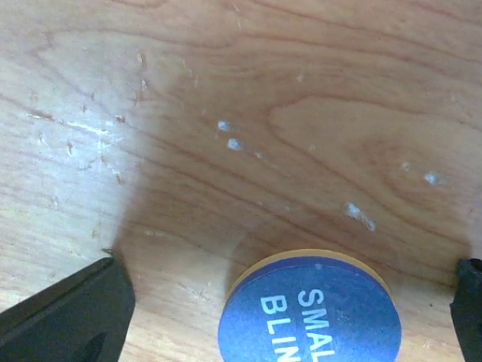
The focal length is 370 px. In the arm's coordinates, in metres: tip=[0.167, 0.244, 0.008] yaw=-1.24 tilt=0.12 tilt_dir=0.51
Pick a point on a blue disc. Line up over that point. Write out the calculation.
Blue disc: pixel (304, 313)
Where the gripper would land: (291, 279)
Offset right in the picture ≈ 0.004 m
Offset up in the picture ≈ -0.004 m
Picture right, in the arm's axes = (cos(yaw), sin(yaw)) = (cos(-1.24), sin(-1.24)) = (0.325, -0.946)
Picture up, in the arm's axes = (-sin(yaw), cos(yaw)) = (0.946, 0.325)
Move = offset right * picture right + offset up * picture up = 0.004 * (0.325, -0.946) + (-0.004) * (0.946, 0.325) = (-0.002, -0.005) m
Target = tip + move = (0.167, 0.244) + (-0.002, -0.005) = (0.165, 0.239) m
Length of the move = sqrt((-0.002)^2 + (-0.005)^2) = 0.005 m
Lined up already (within 0.02 m)? 0.005 < 0.02, so yes
